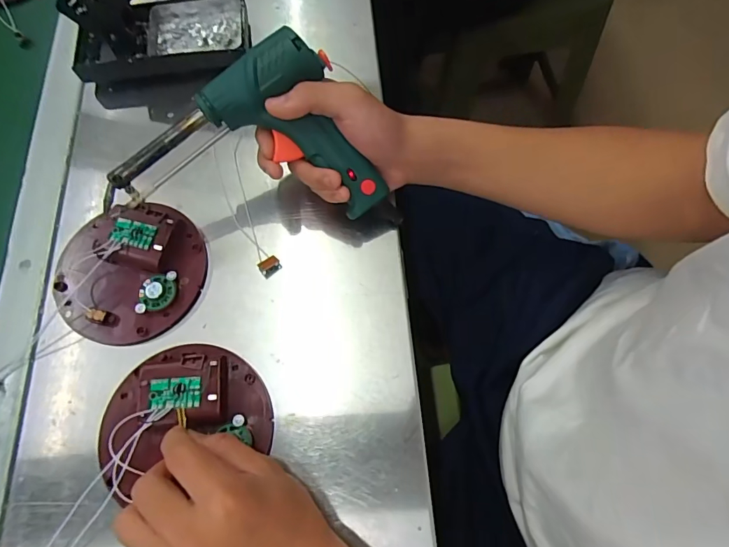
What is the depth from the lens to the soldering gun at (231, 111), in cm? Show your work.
Edges: (108, 182), (385, 182)
True size across the view ≈ 21.0 cm
Apparent size = 385 − 108 = 277 px
Focal length ≈ 440 px
Depth = focal length × true size / apparent size = 440 × 21.0 / 277 = 33.4 cm
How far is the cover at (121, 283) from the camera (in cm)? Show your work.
Edges: (54, 274), (207, 273)
True size across the view ≈ 12.4 cm
Apparent size = √((207 − 54)² + (274 − 273)²) = 153 px
Depth = focal length × true size / apparent size = 440 × 12.4 / 153 = 35.7 cm
